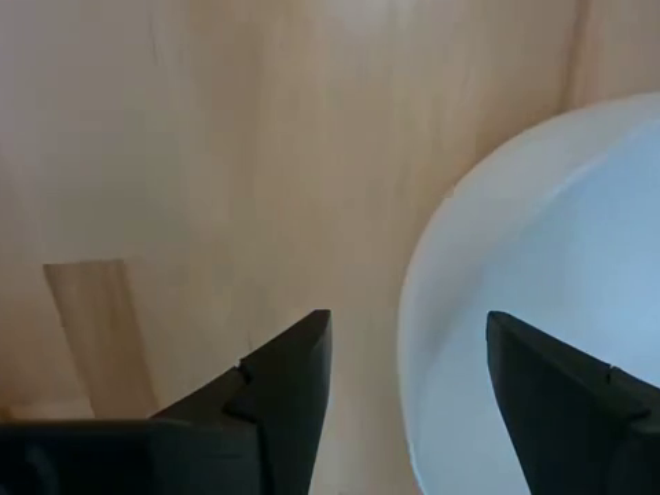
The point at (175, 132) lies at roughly 128 mm from the camera.
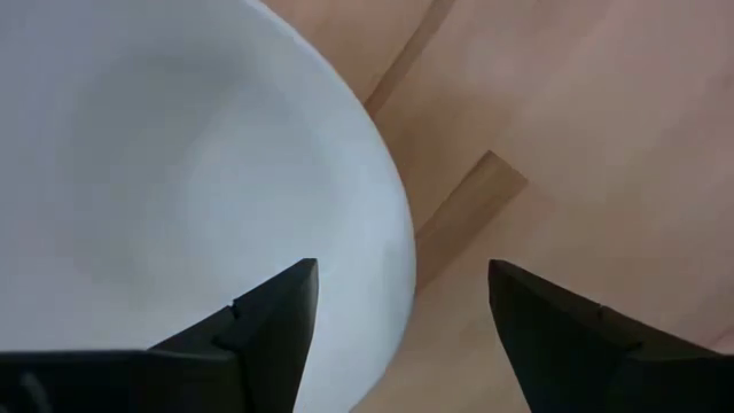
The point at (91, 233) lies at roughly 161 mm from the camera.
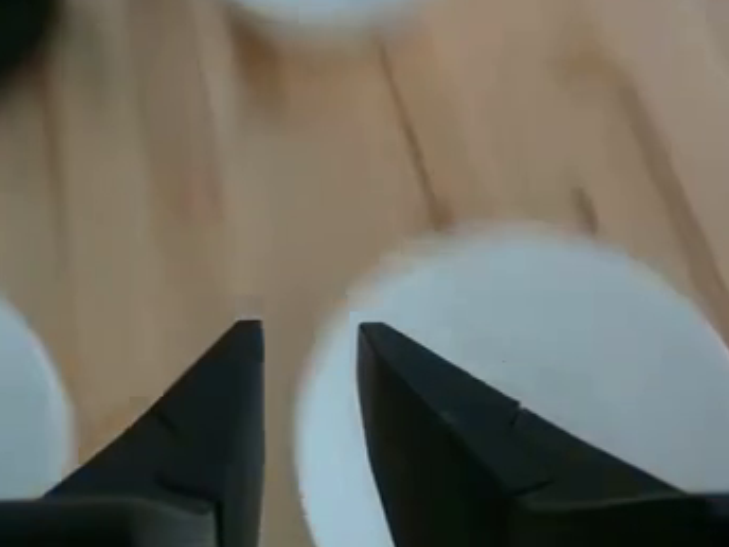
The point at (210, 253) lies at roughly 347 mm from the camera.
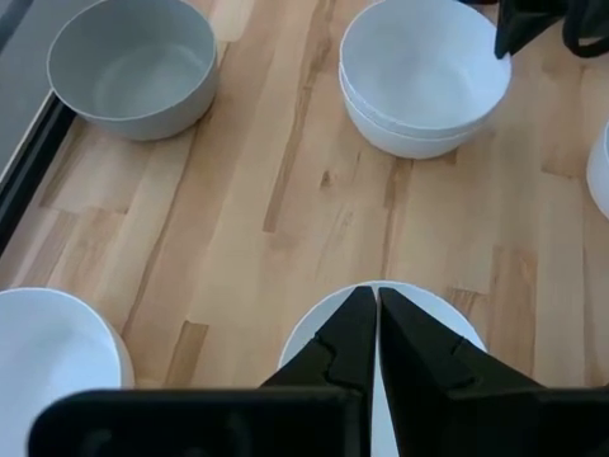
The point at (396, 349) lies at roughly 79 mm from the camera.
